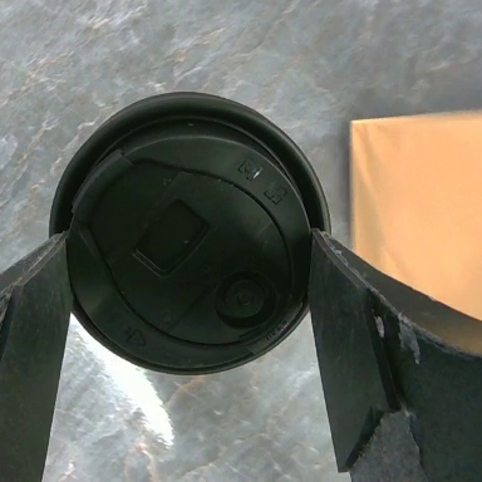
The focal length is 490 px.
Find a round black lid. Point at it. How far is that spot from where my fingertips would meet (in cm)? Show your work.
Where the fingertips would meet: at (192, 244), depth ≈ 14.9 cm
Round black lid: at (188, 202), depth ≈ 13.9 cm
Forward = object depth - fingertip depth = 13.9 - 14.9 = -1.0 cm
Right of the fingertips ≈ -0.1 cm
Down from the fingertips ≈ -1.3 cm
Total distance = sqrt(forward^2 + right^2 + down^2) = sqrt((-1.0)^2 + (-0.1)^2 + (-1.3)^2) = 1.6 cm
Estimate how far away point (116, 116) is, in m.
0.15
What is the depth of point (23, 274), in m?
0.11
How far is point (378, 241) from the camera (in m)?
0.39
